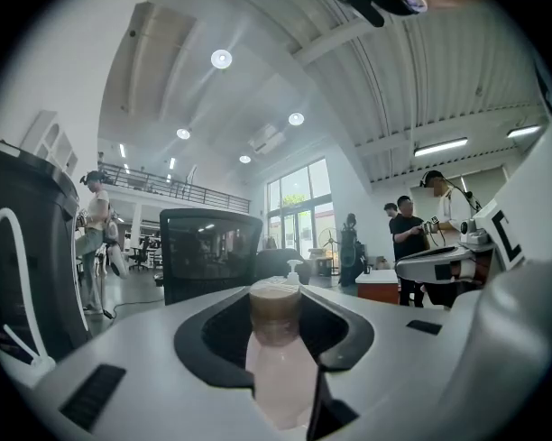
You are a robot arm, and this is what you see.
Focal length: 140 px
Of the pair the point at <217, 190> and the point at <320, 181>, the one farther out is the point at <217, 190>.
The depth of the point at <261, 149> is 5.2 meters.
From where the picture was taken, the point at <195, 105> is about 3.5 meters away.
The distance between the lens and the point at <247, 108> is 4.0 meters.
